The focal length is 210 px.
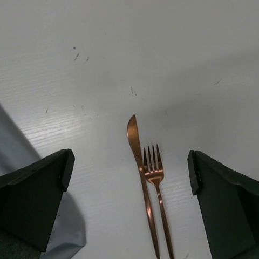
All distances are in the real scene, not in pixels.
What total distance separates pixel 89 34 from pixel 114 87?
7.4 cm

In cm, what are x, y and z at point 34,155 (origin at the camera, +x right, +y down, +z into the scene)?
(-12.5, 3.4, 28.2)

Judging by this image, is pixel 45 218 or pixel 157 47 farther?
pixel 157 47

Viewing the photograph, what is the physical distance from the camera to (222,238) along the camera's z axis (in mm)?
95

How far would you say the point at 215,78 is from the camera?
29.3 cm

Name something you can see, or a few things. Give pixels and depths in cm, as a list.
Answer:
- knife (136, 145): 29.3 cm

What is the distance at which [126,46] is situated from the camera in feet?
0.920

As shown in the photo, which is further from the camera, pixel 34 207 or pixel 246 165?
pixel 246 165

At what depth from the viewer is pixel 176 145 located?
29.8cm

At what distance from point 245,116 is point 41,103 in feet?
0.932

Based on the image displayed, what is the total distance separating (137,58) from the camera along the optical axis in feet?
0.928

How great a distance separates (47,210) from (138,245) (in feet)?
0.763

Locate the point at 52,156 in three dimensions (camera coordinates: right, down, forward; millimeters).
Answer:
(-47, 16, 131)

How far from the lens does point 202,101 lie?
0.966 feet

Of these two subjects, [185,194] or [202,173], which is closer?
[202,173]

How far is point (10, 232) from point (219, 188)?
9.1cm

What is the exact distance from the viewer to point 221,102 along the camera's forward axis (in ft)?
0.973

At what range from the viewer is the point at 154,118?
292mm
